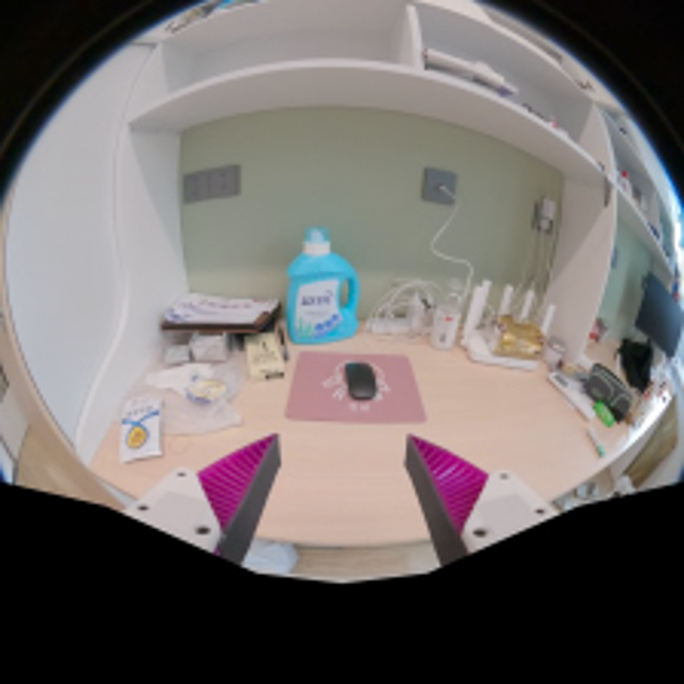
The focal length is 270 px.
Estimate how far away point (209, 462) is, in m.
0.361
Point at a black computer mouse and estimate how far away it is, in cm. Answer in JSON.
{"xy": [361, 386], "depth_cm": 52.0}
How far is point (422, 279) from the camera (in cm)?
71.2
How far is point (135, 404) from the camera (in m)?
0.410
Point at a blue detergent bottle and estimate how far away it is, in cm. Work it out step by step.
Position in the image: (316, 316)
Edges: (323, 230), (323, 340)
Size in pixels = 340 - 230 = 110 px
Physical size ≈ 26.2 cm
Distance from the camera = focal length · physical size / size in pixels = 270 · 26.2 / 110 = 64.3 cm
